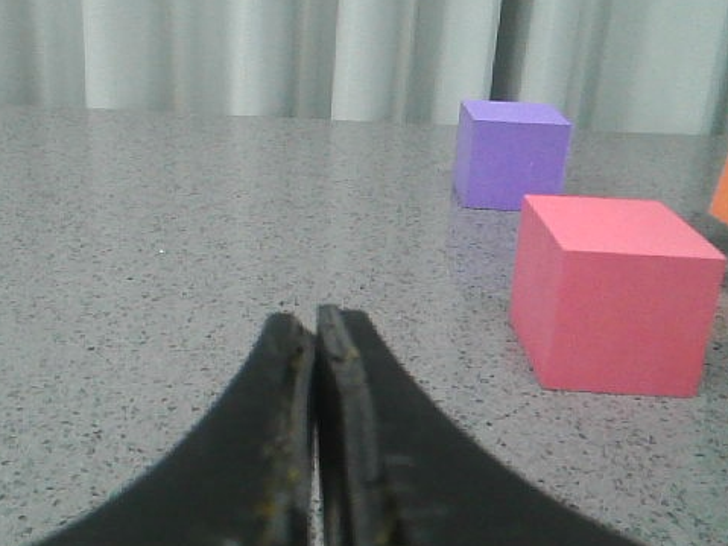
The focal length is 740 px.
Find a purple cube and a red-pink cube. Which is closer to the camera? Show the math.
Purple cube: at (512, 145), depth ≈ 47.3 cm
Red-pink cube: at (617, 279), depth ≈ 27.9 cm
Comparison: 27.9 < 47.3
Closer: red-pink cube
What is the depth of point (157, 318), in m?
0.335
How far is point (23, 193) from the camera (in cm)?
47.9
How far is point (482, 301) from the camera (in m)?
0.365
